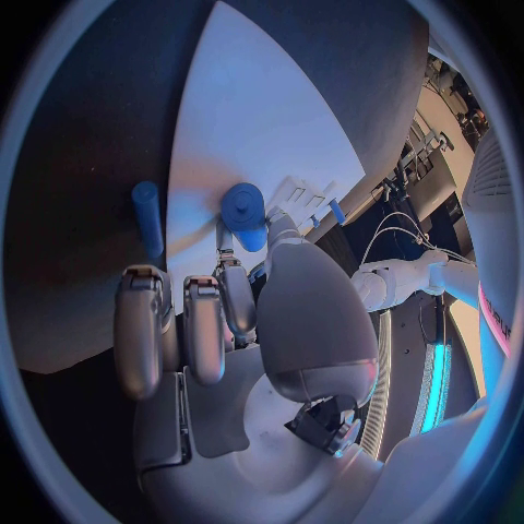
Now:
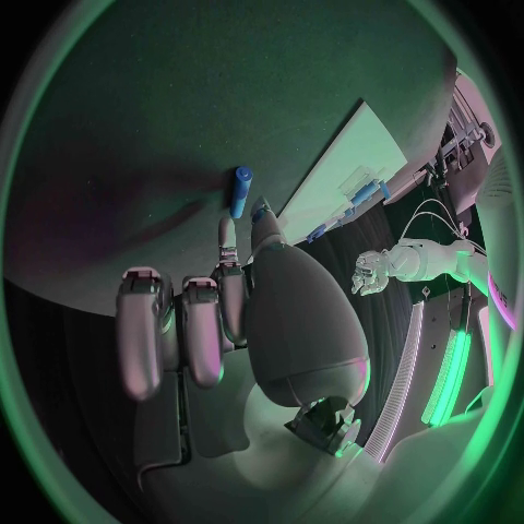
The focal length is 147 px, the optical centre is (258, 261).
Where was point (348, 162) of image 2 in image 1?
[257, 169]
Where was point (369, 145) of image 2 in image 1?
[294, 134]
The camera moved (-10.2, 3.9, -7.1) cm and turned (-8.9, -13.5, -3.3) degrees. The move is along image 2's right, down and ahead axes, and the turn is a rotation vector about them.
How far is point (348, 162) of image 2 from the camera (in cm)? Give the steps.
Match in image 1: (257, 169)
Lens distortion: too large to triangulate
Depth: about 16.8 cm
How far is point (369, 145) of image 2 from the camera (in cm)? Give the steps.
Match in image 1: (294, 134)
Lens distortion: too large to triangulate
Depth: about 14.5 cm
